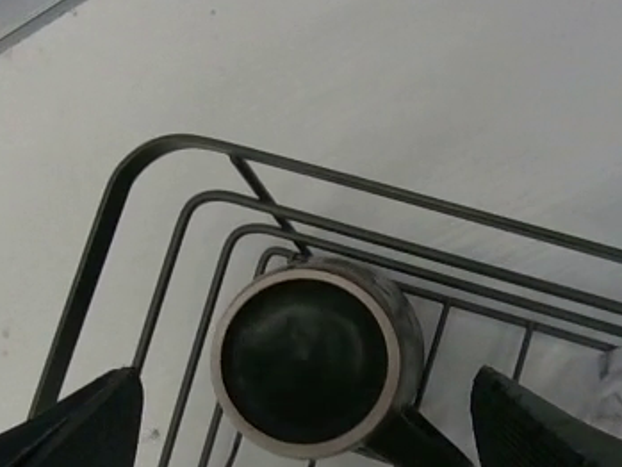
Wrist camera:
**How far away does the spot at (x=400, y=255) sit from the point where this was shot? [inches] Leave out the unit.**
11.0

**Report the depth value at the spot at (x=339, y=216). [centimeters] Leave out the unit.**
28.6

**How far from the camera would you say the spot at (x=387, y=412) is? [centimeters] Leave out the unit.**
17.7

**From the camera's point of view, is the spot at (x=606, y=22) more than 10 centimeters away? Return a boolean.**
true

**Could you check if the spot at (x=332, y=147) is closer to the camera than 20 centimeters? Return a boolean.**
false

